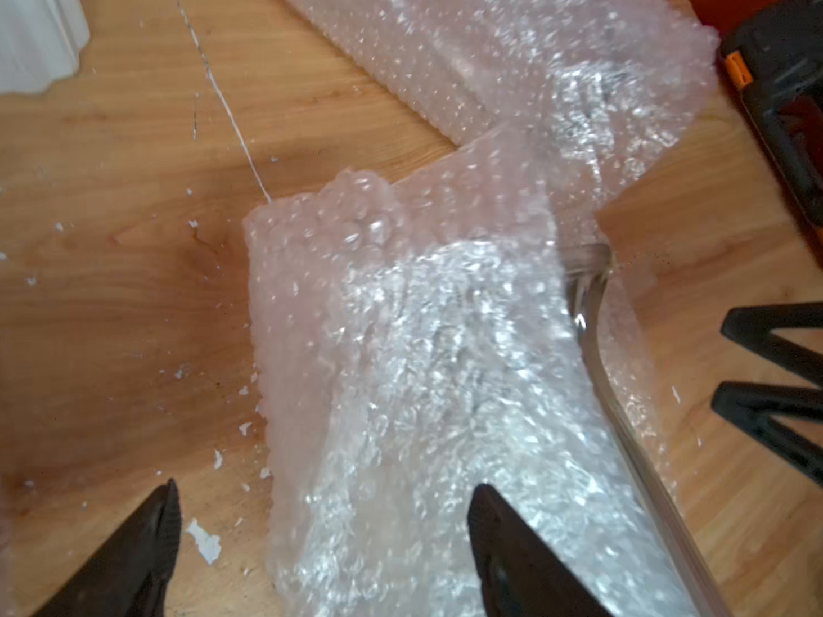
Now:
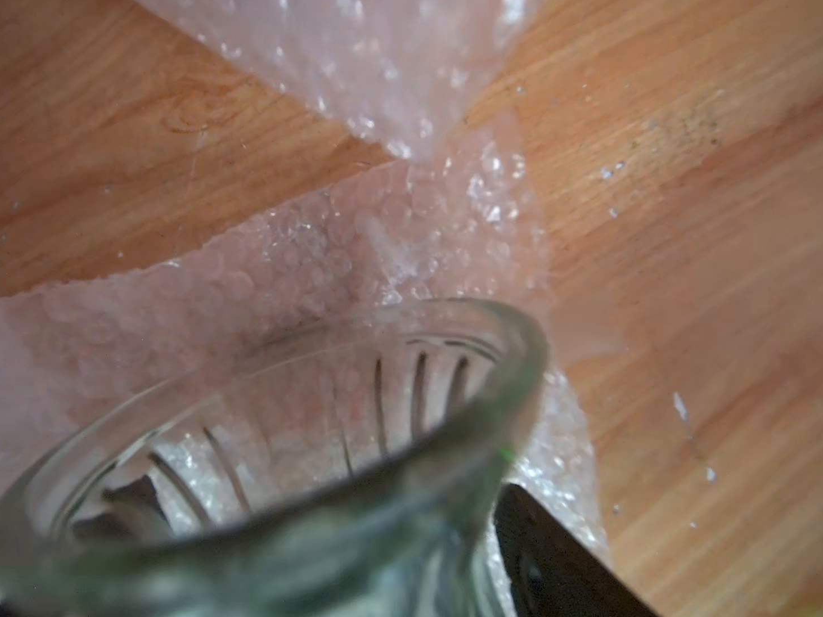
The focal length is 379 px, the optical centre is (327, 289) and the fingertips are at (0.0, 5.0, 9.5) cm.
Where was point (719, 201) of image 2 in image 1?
[678, 291]
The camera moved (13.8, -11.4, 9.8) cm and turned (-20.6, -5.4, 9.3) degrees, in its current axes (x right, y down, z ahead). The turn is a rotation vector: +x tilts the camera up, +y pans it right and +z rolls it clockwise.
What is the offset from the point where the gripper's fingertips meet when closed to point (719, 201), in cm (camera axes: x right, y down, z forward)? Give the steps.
Same point in image 1: (678, 291)
Lens distortion: small
Without the rotation = (678, 291) rotated by (20.6, 5.4, -9.3) degrees = (776, 66)
Disparity in y = 66 − 201 = -135 px
Pixels from centre = 66 − 289 = -223 px
Depth = (focal length × move down − pixels from centre × move ahead) / disparity = (379 × (-11.4) − (-223) × 9.8) / (-135) = (-4320.6 − (-2185.4)) / (-135) = -2135.2 / (-135) = 15.8 cm
Right of the camera ≈ 16.4 cm
Down from the camera ≈ -3.5 cm
From the fingertips = (right, down, depth) − fingertips = (16.4, -3.5, 15.8) − (0.0, 5.0, 9.5) = (16.4, -8.5, 6.3) cm
Is that point where the fingertips would close? no
